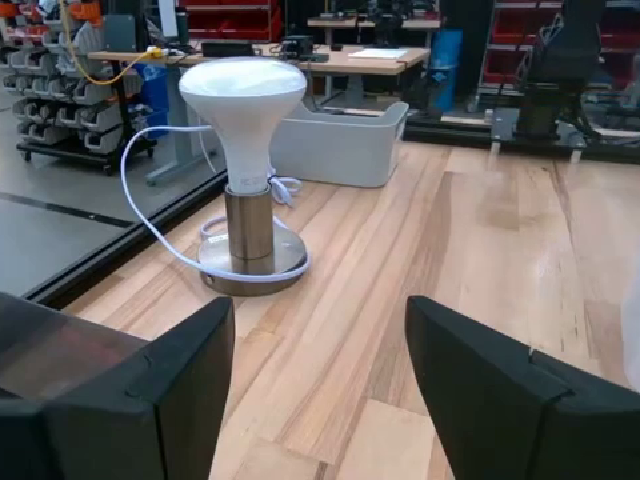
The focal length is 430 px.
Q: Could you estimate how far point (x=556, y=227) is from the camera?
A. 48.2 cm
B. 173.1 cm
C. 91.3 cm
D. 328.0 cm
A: A
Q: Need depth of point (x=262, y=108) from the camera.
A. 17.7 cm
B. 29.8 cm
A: B
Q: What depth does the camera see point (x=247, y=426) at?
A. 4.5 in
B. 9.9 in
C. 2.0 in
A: B
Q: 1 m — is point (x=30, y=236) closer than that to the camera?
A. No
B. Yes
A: A
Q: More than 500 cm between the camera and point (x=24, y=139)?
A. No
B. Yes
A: A
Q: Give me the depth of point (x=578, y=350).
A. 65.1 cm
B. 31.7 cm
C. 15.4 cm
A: B
